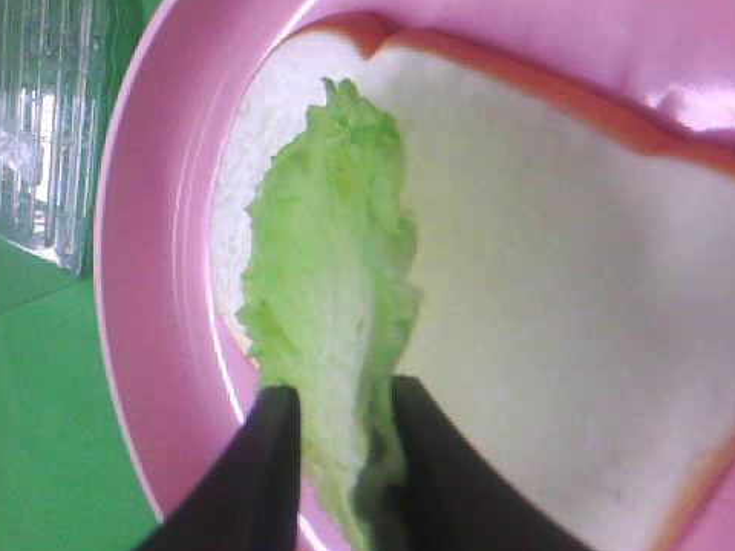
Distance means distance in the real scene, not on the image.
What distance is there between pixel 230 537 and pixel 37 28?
0.236 m

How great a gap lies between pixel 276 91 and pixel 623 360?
0.096m

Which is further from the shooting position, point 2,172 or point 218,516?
point 2,172

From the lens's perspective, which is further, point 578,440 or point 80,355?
point 80,355

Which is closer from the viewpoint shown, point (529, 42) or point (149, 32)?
point (529, 42)

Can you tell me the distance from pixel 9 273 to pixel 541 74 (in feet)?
0.705

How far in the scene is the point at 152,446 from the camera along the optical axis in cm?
22.1

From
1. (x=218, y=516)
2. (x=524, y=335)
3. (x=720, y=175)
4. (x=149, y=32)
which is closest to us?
(x=218, y=516)

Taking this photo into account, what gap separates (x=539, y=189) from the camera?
5.68 inches

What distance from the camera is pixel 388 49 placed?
0.159m

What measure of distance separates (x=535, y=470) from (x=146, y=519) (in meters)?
0.179

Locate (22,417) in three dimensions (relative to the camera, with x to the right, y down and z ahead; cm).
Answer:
(-14.4, 5.9, 31.7)

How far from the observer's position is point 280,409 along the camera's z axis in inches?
4.19

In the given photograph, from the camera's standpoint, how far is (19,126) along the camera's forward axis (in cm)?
27.6

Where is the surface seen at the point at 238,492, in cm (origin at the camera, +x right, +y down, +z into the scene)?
(-1.4, 2.4, 8.6)

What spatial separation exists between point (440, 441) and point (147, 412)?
0.145 metres

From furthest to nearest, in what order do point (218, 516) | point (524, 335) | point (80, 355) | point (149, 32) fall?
point (80, 355) → point (149, 32) → point (524, 335) → point (218, 516)

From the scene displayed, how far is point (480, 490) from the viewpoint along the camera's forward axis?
86 mm

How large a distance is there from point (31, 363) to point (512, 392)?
0.223m

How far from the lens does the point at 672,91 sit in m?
0.150

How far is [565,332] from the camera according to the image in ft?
0.482

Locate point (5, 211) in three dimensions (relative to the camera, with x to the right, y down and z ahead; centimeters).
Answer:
(-14.0, -2.5, 29.0)

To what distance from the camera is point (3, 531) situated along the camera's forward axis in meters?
0.344
